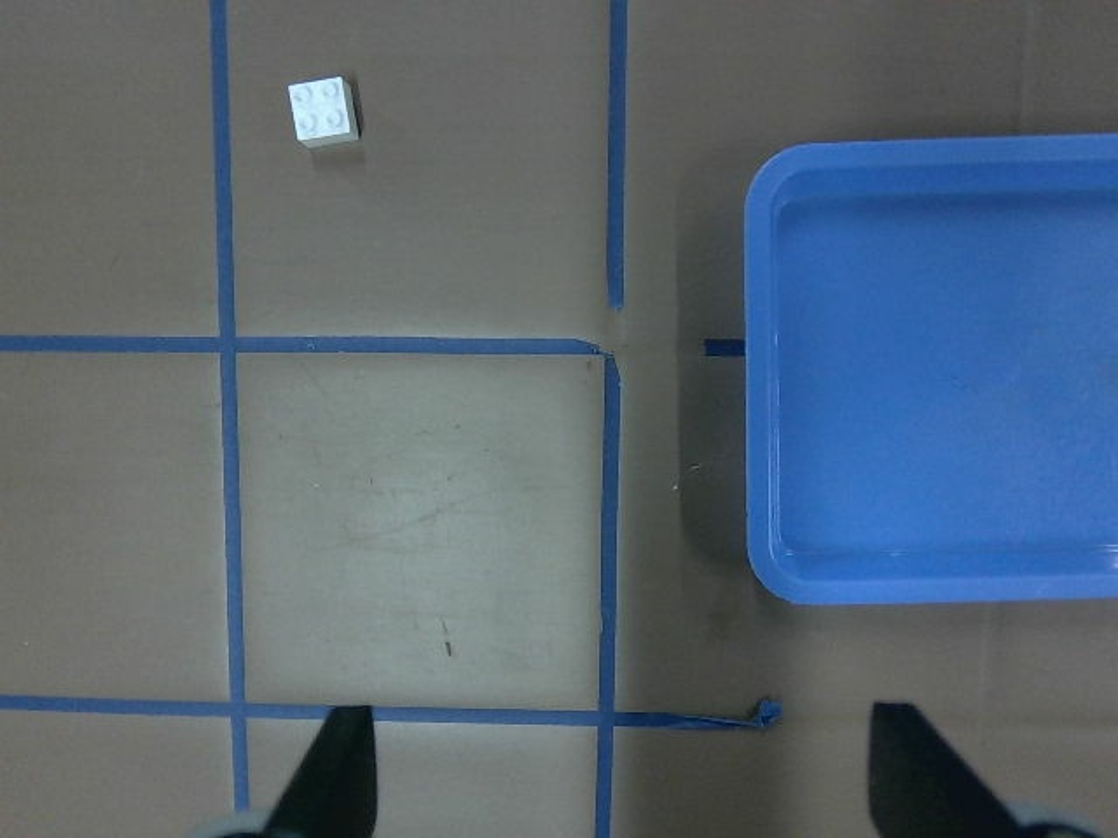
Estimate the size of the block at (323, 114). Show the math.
Real span ≈ 3.7 cm
Edge pixels: (318, 80), (329, 144)
Apparent span = √((329 − 318)² + (144 − 80)²) = 65 px
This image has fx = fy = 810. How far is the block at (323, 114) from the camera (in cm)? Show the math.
Depth = focal length × real span ÷ apparent span = 810 × 3.7 ÷ 65 = 46.1 cm
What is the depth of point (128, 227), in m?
0.502
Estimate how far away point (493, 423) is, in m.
0.506
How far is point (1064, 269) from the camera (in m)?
0.481
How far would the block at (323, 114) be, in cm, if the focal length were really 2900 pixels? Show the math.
Depth = focal length × real span ÷ apparent span = 2900 × 3.7 ÷ 65 = 165.1 cm
